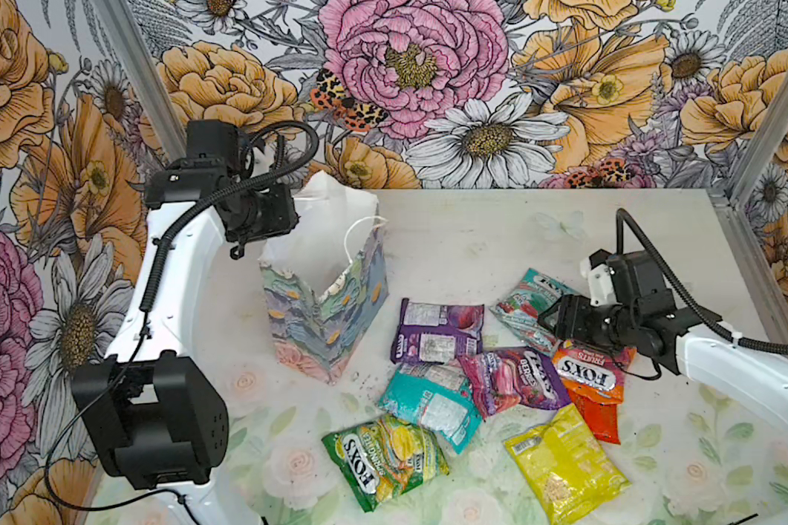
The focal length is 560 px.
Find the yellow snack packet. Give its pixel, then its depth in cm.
(571, 471), 83.0 cm
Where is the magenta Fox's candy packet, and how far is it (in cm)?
(494, 379), 91.8 cm
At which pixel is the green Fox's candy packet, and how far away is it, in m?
(390, 457), 0.842 m
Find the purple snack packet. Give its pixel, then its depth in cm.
(428, 332), 98.2 cm
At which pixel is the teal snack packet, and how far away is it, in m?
(436, 395), 0.895 m
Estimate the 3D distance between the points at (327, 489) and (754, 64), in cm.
104.4
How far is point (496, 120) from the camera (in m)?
1.13
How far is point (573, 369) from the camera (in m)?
0.95
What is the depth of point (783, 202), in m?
1.13
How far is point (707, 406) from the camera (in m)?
0.93
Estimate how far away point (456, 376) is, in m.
0.94
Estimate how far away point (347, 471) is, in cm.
83.5
